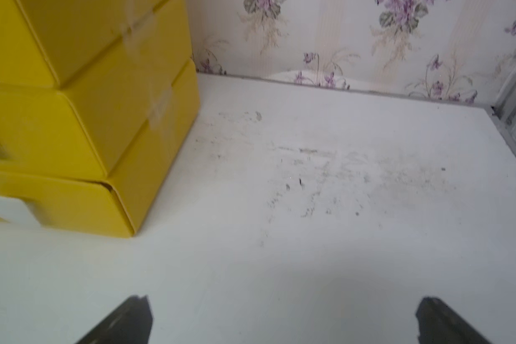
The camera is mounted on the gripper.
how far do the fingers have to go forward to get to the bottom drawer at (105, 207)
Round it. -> 13cm
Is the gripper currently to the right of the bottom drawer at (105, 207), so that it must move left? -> yep
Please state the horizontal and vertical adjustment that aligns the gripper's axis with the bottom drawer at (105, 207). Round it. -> left by 15cm; down by 6cm
